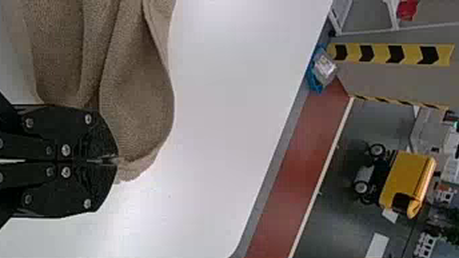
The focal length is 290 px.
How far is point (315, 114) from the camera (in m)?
2.451
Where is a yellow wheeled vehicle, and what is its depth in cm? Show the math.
Position in the image: (391, 185)
Edges: (384, 207), (402, 151)
Apparent span = sqrt((402 - 384)**2 + (207 - 151)**2) = 59 px
True span ~ 73.3 cm
Depth = focal length * true span / apparent span = 290 * 73.3 / 59 = 360.3 cm
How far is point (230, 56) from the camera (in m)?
0.420
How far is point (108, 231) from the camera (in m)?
0.354
